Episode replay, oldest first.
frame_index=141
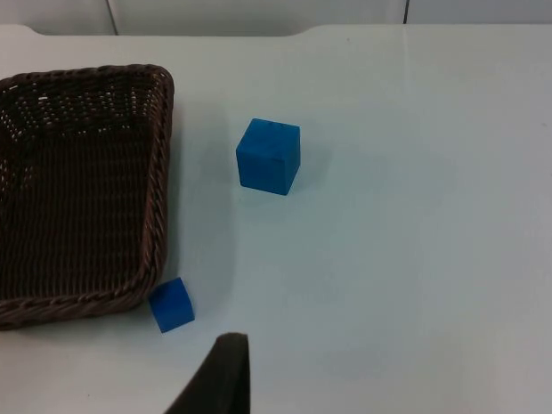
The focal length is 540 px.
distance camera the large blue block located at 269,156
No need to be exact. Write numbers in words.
four hundred ninety-six millimetres
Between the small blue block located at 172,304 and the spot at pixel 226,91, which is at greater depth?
the spot at pixel 226,91
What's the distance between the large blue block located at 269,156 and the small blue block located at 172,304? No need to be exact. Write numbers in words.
one hundred sixty-two millimetres
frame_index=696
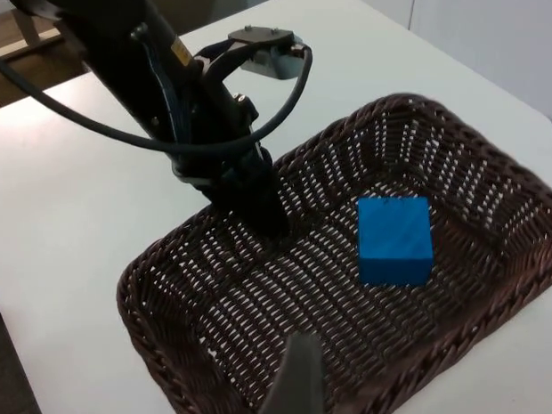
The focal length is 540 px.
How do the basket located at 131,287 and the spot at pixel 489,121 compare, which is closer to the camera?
the basket located at 131,287
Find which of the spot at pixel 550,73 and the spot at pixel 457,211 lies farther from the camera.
the spot at pixel 550,73
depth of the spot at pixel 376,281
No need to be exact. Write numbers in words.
five hundred fifteen millimetres
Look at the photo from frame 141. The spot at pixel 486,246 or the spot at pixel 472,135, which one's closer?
the spot at pixel 486,246
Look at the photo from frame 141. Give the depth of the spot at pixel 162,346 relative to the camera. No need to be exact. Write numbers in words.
four hundred twenty-seven millimetres
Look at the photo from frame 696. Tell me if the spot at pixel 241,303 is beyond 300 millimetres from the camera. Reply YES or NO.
YES
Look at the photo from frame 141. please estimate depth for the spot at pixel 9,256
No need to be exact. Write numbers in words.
four hundred eighty-two millimetres
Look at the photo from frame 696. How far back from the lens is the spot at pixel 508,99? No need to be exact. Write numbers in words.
seven hundred sixty-three millimetres
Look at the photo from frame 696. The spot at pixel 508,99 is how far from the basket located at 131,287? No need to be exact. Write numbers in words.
five hundred eighty-two millimetres
